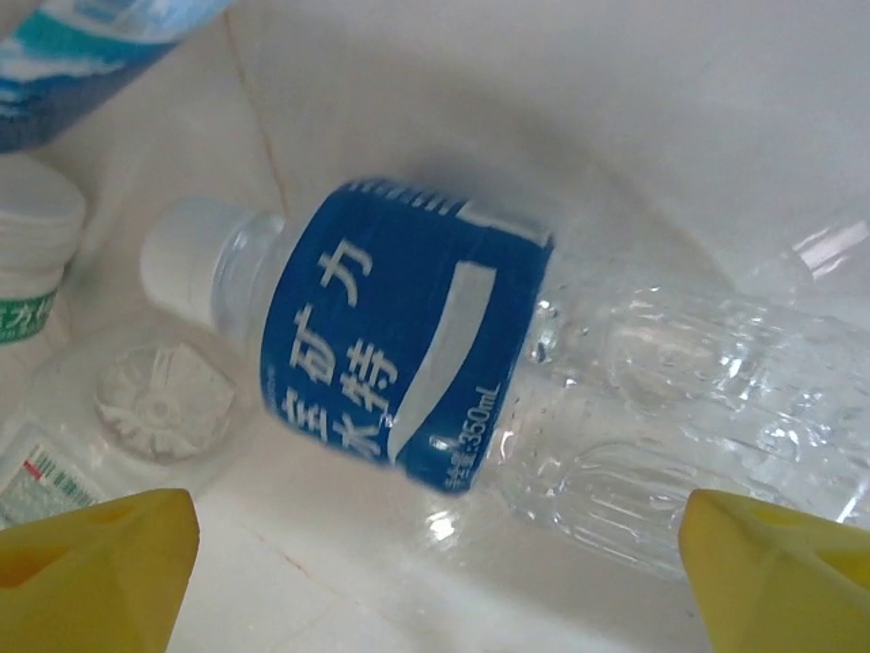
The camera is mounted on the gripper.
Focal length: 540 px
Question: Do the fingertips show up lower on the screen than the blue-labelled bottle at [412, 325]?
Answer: Yes.

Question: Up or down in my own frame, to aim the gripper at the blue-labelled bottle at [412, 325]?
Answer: In the gripper's frame, pointing straight at the blue-labelled bottle at [412, 325] requires the gripper to move up.

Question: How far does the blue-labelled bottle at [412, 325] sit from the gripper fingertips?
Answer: Straight-line range from the fingertips to the blue-labelled bottle at [412, 325]: 34 millimetres.

